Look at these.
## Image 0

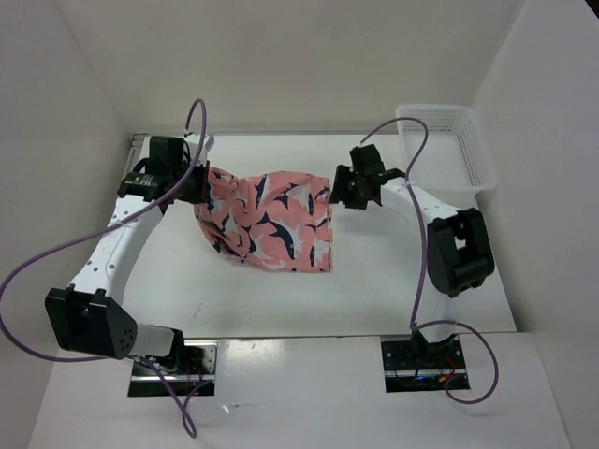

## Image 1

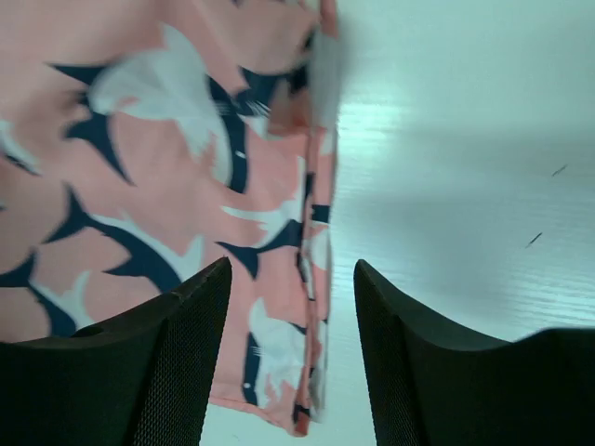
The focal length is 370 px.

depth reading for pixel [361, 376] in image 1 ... 9.8 inches
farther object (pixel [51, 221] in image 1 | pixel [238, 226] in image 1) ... Pixel [51, 221] in image 1
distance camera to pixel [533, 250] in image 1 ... 7.3 inches
